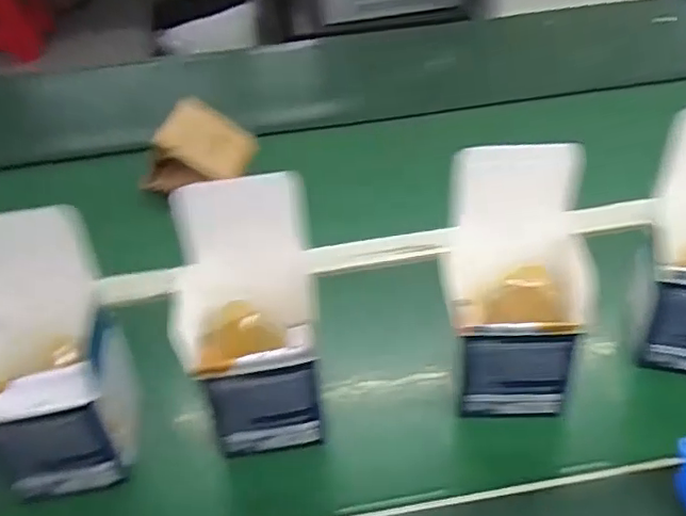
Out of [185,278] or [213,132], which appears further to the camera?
[213,132]

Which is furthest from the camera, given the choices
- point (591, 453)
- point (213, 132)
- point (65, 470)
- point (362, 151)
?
point (362, 151)

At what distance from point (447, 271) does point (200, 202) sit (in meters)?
0.188

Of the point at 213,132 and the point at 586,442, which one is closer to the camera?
the point at 586,442

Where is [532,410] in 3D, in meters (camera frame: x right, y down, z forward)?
(0.141, 0.114, 0.472)

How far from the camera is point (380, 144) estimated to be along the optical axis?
3.043 ft

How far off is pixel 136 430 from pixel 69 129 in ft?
4.122

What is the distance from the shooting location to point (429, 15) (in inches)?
91.08

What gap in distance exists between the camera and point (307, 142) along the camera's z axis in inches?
34.87

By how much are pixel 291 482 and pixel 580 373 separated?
251 mm

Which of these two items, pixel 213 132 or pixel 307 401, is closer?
pixel 307 401

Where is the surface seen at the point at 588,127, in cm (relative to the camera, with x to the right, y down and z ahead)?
(35.3, -18.8, 91.0)

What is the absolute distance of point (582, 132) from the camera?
91.3 centimetres

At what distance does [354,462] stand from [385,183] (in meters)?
0.546

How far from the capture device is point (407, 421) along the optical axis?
472 mm

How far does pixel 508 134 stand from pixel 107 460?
28.33 inches

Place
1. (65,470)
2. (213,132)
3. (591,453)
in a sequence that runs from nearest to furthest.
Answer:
(65,470) → (591,453) → (213,132)

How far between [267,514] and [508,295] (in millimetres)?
237

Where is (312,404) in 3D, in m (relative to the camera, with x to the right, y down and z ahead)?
(-0.021, 0.103, 0.444)

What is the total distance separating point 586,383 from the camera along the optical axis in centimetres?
51.9

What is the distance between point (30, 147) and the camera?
1494 mm

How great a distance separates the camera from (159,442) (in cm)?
46.1

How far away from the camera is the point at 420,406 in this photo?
0.478m
